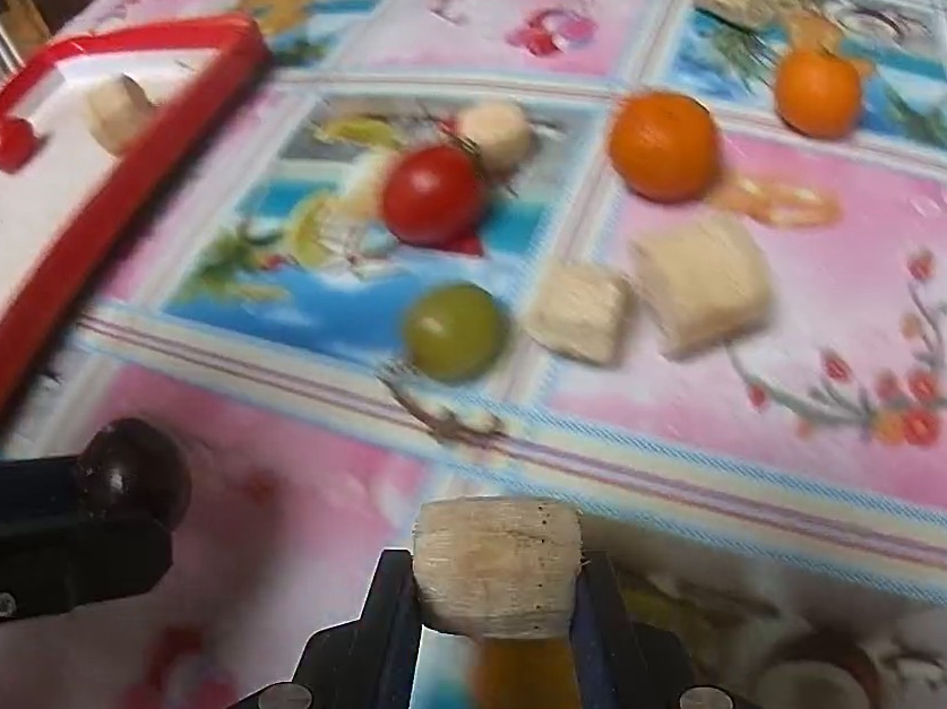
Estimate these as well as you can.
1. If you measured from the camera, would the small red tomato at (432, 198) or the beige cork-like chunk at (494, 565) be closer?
beige cork-like chunk
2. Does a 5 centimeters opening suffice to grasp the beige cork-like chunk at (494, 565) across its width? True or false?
true
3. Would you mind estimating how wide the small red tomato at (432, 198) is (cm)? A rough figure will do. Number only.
3
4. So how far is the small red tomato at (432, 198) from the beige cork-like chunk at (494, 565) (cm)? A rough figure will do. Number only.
13
